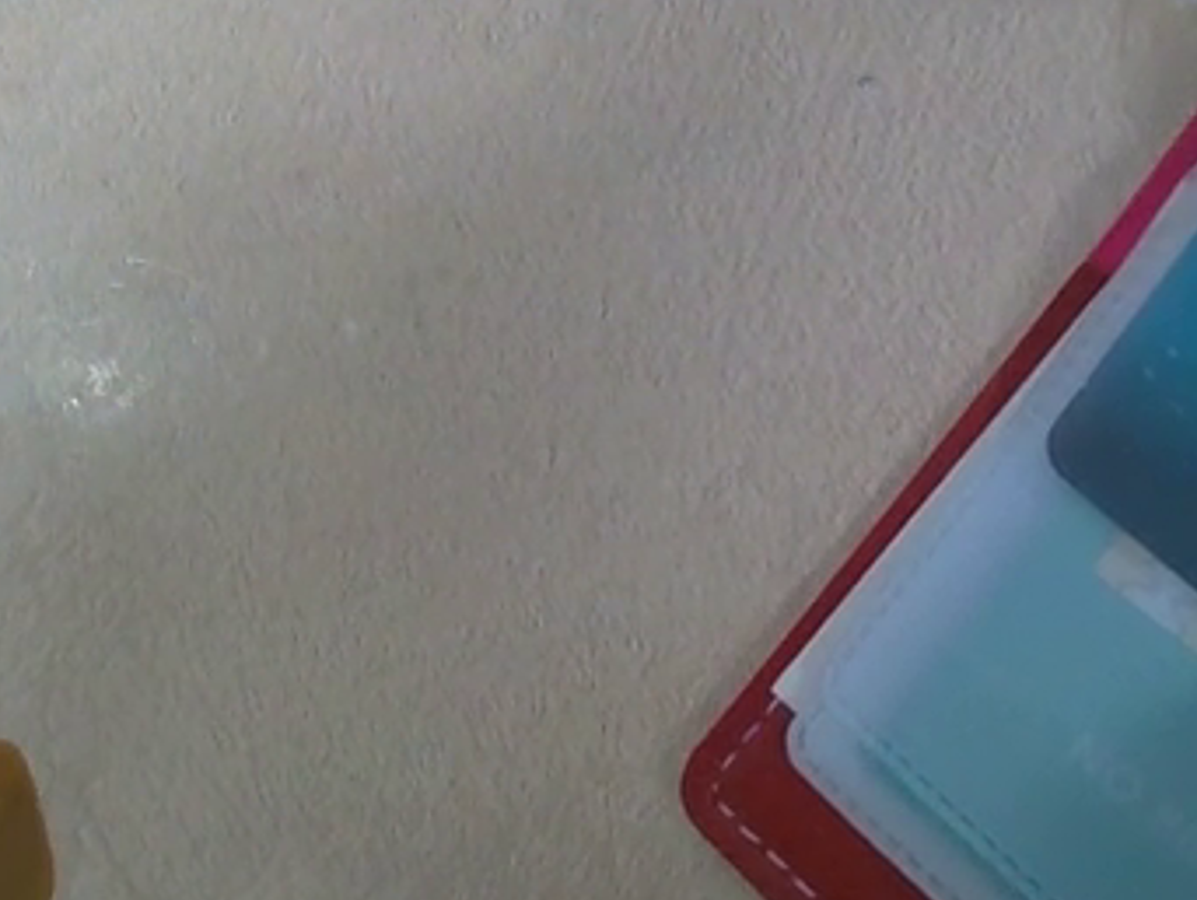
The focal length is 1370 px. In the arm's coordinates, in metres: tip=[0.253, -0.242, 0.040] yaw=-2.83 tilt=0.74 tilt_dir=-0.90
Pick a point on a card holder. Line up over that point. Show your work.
Card holder: at (1051, 747)
Spot straight below the gripper: (791, 746)
Gap right in the picture ≈ 0.021 m
Gap up in the picture ≈ 0.001 m
Picture right, in the arm's axes = (cos(yaw), sin(yaw)) = (cos(-2.83), sin(-2.83)) = (-0.952, -0.307)
Picture up, in the arm's axes = (-sin(yaw), cos(yaw)) = (0.307, -0.952)
Move = gap right × picture right + gap up × picture up = 0.021 × (-0.952, -0.307) + 0.001 × (0.307, -0.952) = (-0.020, -0.007) m
Goal = tip + move = (0.253, -0.242) + (-0.020, -0.007) = (0.233, -0.249) m
Distance to move = √((-0.020)² + (-0.007)²) = 0.021 m
Lined up before the move (within 0.02 m)? 0.021 ≥ 0.02, so no
